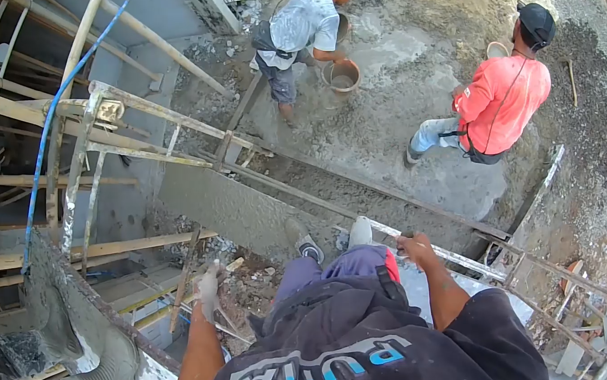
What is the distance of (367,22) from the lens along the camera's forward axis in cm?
209.5

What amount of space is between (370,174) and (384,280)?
4.880 ft

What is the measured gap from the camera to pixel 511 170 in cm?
183.8

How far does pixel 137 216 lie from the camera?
8.805 feet

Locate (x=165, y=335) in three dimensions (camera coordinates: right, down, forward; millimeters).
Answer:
(-1160, 1283, 1940)

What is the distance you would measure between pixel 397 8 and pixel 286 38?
1.342m

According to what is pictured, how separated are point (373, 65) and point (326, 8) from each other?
98.8cm

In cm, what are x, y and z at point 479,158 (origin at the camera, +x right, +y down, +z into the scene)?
(92.4, -14.7, 122.9)

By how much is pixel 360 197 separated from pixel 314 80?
106.1 cm

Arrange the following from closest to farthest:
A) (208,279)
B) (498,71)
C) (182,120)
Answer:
(208,279), (498,71), (182,120)

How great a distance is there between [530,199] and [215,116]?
302.4 cm

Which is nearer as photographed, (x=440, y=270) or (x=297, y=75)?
(x=440, y=270)

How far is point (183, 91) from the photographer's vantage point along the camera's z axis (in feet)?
8.508

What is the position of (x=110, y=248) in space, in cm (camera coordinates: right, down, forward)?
(-102.6, 33.5, 120.3)

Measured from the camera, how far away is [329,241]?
1.352 meters

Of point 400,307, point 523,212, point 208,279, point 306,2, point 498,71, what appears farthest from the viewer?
point 523,212

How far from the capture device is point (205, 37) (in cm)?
252.9

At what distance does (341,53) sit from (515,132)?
1.147 metres

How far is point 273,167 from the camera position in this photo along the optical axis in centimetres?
240.0

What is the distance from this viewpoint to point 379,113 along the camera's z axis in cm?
206.0

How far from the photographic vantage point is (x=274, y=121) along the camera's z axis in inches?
84.31

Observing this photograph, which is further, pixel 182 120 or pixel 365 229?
pixel 365 229
